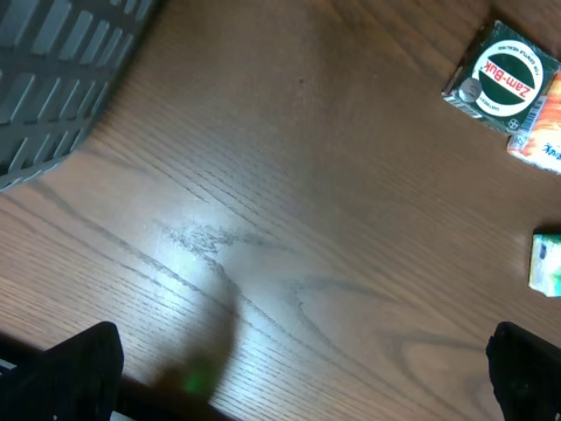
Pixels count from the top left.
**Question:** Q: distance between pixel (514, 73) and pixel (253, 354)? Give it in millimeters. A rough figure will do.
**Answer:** 327 mm

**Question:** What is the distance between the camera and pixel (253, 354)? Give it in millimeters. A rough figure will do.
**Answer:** 361 mm

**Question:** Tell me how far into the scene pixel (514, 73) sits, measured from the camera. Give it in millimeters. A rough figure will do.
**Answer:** 278 mm

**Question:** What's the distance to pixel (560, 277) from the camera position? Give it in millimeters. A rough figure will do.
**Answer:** 309 mm

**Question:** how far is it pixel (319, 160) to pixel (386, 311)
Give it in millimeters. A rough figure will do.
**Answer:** 154 mm

